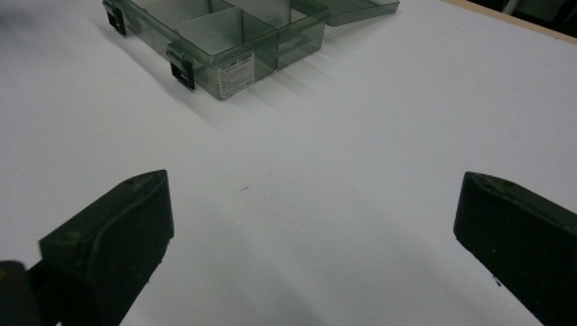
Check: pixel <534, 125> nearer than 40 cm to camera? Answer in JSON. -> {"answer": true}
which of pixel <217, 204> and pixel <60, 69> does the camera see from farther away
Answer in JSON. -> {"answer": "pixel <60, 69>"}
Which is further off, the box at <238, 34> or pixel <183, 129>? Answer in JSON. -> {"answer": "box at <238, 34>"}
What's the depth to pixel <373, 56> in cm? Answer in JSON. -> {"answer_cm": 29.4}
